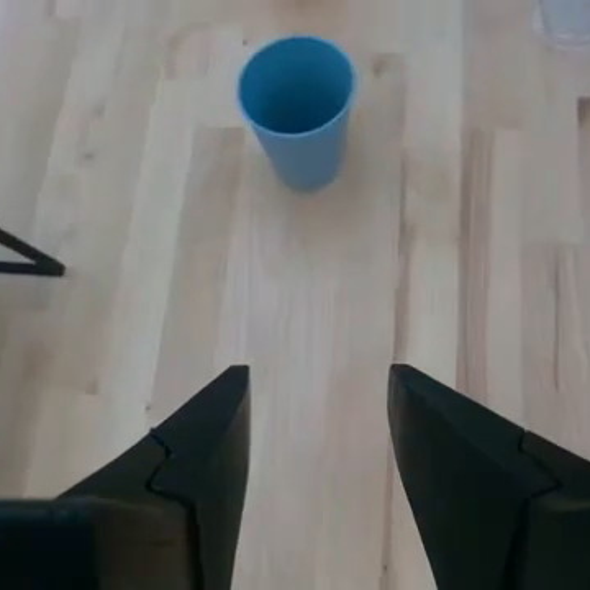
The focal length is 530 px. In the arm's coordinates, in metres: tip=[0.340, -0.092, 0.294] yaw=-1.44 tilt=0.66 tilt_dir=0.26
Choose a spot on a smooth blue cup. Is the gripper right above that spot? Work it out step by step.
Smooth blue cup: pixel (299, 74)
Spot straight below the gripper: (328, 447)
Error right in the picture ≈ -0.012 m
Error up in the picture ≈ 0.266 m
Picture right, in the arm's axes = (cos(yaw), sin(yaw)) = (cos(-1.44), sin(-1.44)) = (0.130, -0.991)
Picture up, in the arm's axes = (-sin(yaw), cos(yaw)) = (0.991, 0.130)
Move = error right × picture right + error up × picture up = -0.012 × (0.130, -0.991) + 0.266 × (0.991, 0.130) = (0.262, 0.046) m
New position = tip + move = (0.340, -0.092) + (0.262, 0.046) = (0.602, -0.046) m
Distance to move = √(0.262² + 0.046²) = 0.266 m
Lined up (within 0.02 m)? 0.266 ≥ 0.02, so no
